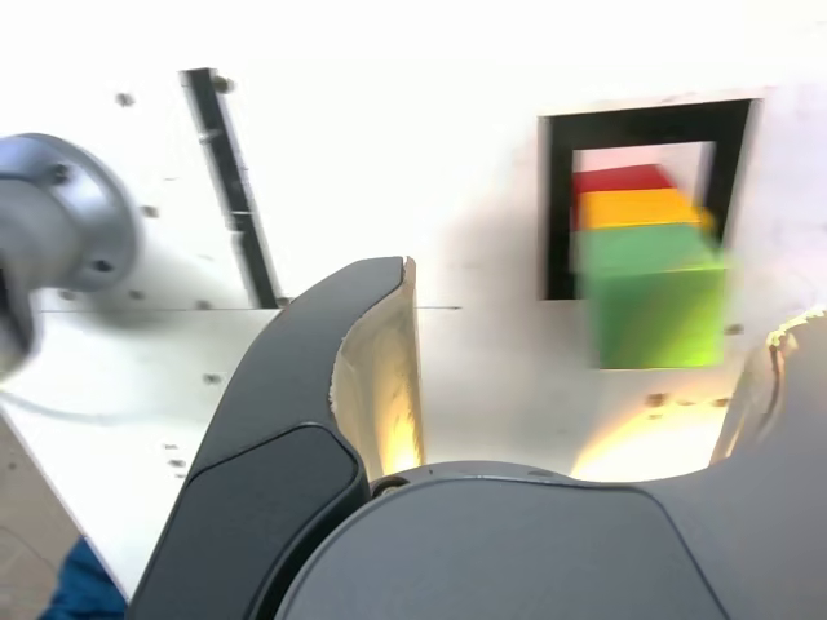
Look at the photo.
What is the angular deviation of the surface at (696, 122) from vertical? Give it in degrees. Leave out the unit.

89

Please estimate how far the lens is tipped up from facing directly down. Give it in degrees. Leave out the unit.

32

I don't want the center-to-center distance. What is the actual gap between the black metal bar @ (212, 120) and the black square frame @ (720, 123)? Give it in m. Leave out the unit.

0.170

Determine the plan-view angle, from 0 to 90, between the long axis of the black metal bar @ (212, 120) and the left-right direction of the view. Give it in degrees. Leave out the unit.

82

